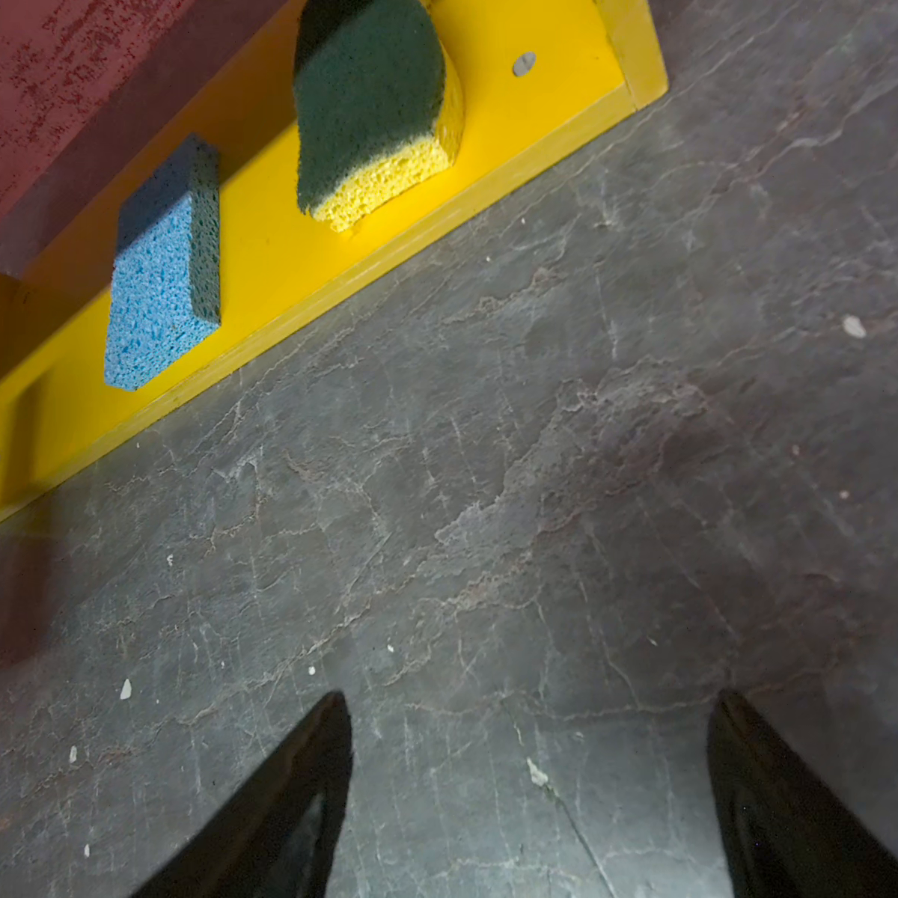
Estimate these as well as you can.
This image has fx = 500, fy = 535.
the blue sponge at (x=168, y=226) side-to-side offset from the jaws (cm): 19.0 left
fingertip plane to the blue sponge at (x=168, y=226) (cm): 22.3
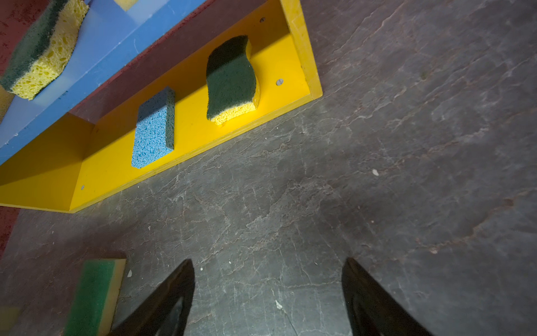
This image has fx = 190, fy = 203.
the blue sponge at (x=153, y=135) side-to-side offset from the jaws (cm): 17.5 left
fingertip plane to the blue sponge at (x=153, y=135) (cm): 21.7
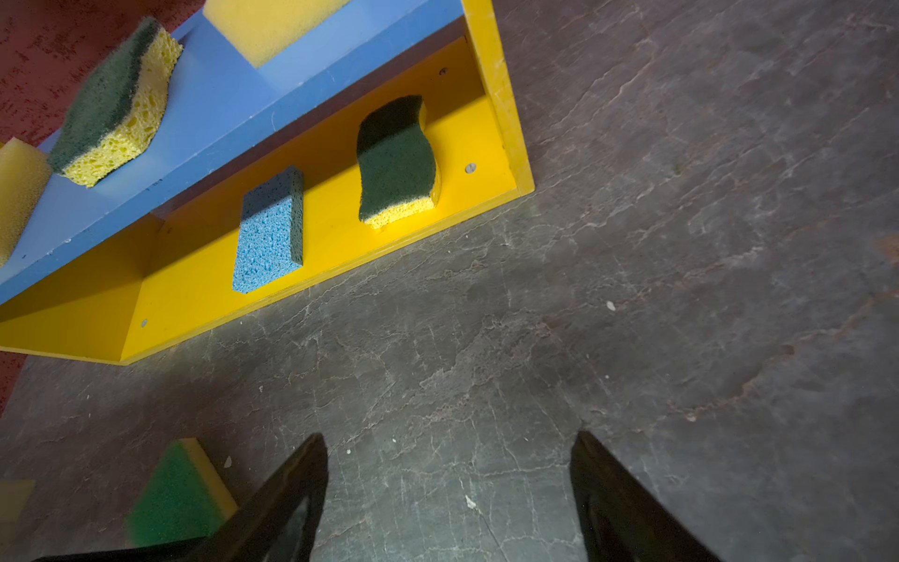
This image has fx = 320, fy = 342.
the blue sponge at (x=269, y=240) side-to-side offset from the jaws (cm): 17.5 left
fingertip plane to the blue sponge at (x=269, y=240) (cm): 23.0
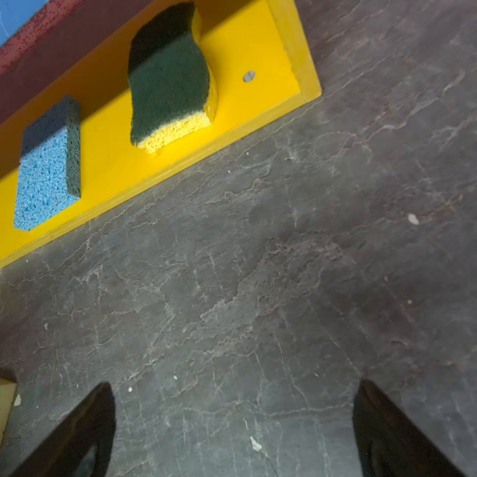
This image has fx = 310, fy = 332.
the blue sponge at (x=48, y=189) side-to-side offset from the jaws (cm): 17.0 left
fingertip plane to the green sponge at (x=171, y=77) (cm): 19.1
